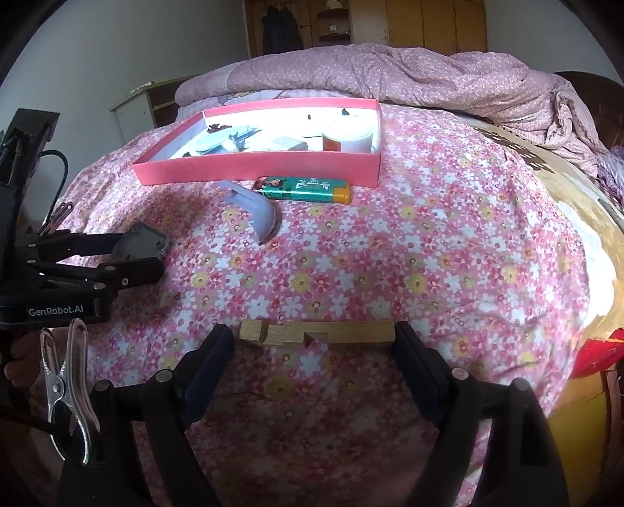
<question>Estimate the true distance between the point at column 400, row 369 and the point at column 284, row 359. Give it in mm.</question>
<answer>56 mm.</answer>
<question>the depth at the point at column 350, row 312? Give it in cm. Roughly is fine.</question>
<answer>13 cm.</answer>
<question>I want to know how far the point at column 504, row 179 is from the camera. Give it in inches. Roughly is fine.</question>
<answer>6 in.</answer>
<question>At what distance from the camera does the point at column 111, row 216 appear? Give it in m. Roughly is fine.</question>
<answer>0.21 m.</answer>
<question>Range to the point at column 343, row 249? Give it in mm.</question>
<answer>152 mm.</answer>
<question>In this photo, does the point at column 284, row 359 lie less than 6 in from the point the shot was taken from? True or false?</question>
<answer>True.</answer>
